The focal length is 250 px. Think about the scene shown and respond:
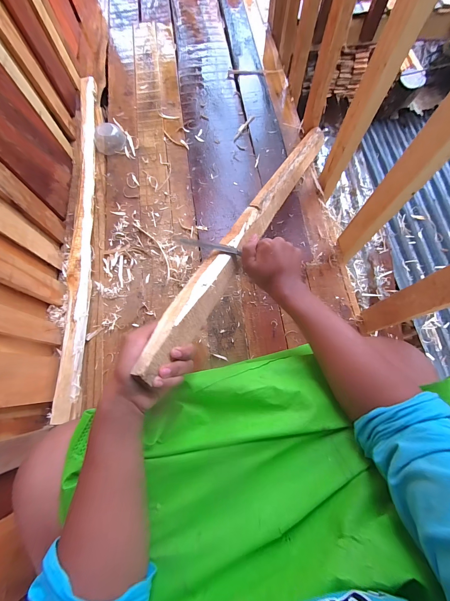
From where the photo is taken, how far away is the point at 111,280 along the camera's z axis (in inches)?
24.17

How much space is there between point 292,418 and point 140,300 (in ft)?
1.394

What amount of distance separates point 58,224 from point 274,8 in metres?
1.025

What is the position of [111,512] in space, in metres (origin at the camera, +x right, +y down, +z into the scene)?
(-0.123, 0.229, 0.270)

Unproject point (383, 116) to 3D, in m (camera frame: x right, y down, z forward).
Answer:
(0.789, -0.911, 1.239)

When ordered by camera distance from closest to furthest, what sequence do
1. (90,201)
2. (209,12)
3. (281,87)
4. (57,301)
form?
(57,301) → (90,201) → (281,87) → (209,12)

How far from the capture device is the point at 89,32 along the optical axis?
97.6 centimetres

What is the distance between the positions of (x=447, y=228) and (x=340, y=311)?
1082 mm

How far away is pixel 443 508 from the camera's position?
201 millimetres

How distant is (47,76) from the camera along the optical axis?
2.265 ft

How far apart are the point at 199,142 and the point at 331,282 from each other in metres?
0.563

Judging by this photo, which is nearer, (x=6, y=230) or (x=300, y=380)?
(x=300, y=380)

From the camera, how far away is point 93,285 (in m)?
0.607

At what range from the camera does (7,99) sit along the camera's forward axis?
52.2 centimetres

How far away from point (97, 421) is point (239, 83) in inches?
40.75

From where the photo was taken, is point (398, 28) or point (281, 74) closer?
point (398, 28)

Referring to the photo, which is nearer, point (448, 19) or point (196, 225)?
point (196, 225)

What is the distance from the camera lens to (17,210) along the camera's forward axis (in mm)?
532

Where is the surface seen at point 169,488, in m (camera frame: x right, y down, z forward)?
(-0.075, 0.253, 0.335)

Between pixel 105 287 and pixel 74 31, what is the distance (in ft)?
3.316

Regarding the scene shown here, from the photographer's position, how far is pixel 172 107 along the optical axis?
2.647 ft

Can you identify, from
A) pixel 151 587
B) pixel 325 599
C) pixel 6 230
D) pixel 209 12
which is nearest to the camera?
pixel 325 599

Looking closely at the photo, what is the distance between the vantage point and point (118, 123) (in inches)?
29.66
